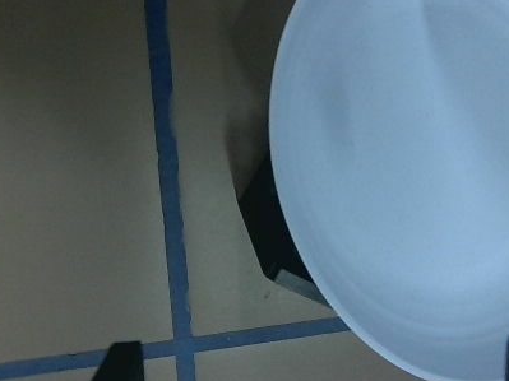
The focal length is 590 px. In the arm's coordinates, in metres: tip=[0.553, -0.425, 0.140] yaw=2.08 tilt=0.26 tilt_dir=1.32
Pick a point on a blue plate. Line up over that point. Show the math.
Blue plate: at (462, 167)
Where the gripper would land: (243, 177)
Error right in the image: about 0.109 m
Error up in the image: about 0.003 m
Image right, in the arm's axes = (cos(yaw), sin(yaw)) = (cos(2.08), sin(2.08)) = (-0.487, 0.873)
Image up, in the arm's axes = (-sin(yaw), cos(yaw)) = (-0.873, -0.487)
Move = error right * image right + error up * image up = 0.109 * (-0.487, 0.873) + 0.003 * (-0.873, -0.487) = (-0.056, 0.094) m
New position = tip + move = (0.553, -0.425) + (-0.056, 0.094) = (0.497, -0.331) m
Length of the move = sqrt((-0.056)^2 + 0.094^2) = 0.109 m
Lined up to begin with (within 0.02 m)? 0.109 >= 0.02, so no
